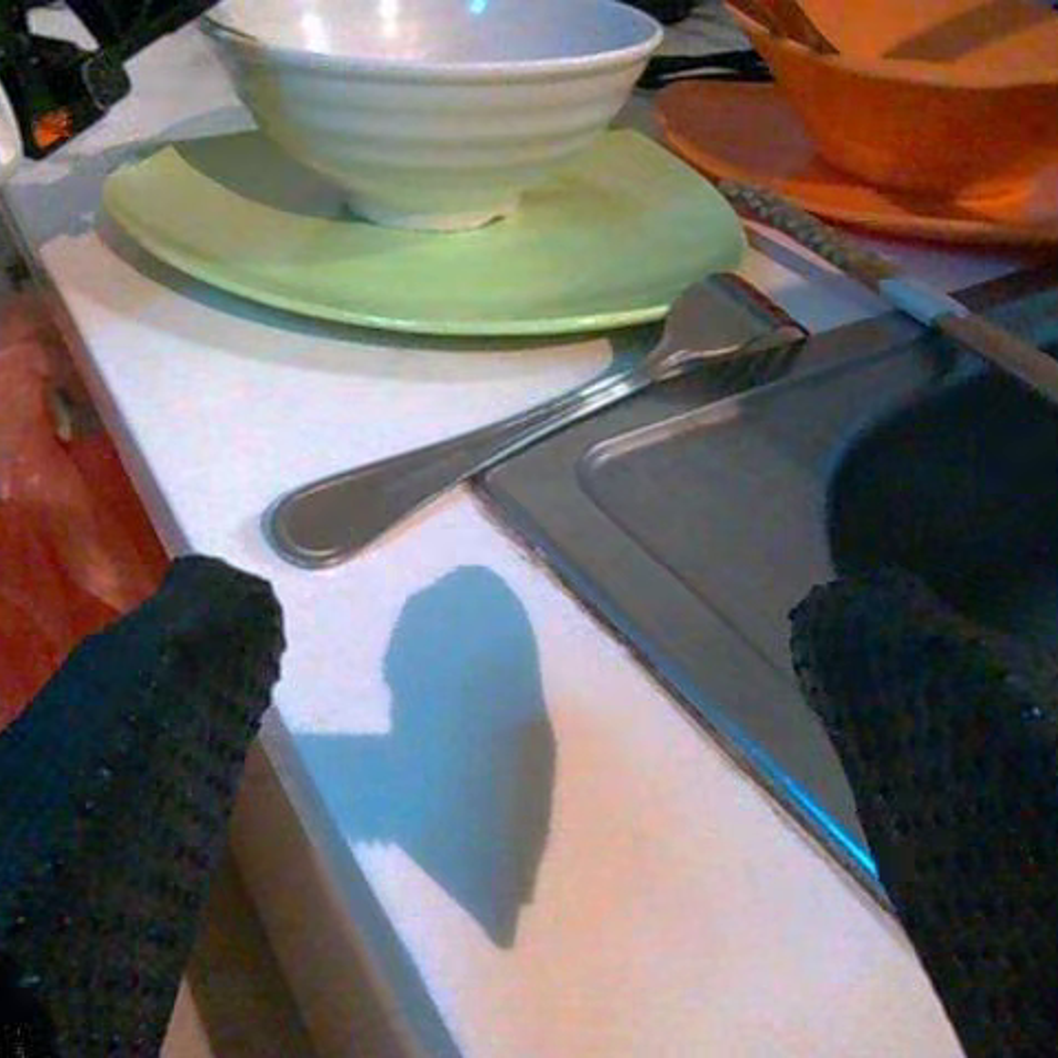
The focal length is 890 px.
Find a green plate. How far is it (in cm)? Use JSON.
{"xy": [448, 254], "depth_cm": 30.5}
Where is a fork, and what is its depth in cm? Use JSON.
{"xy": [516, 433], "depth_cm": 22.3}
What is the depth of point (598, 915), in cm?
13.6
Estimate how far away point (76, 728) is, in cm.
6.7
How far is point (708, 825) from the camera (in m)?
0.147
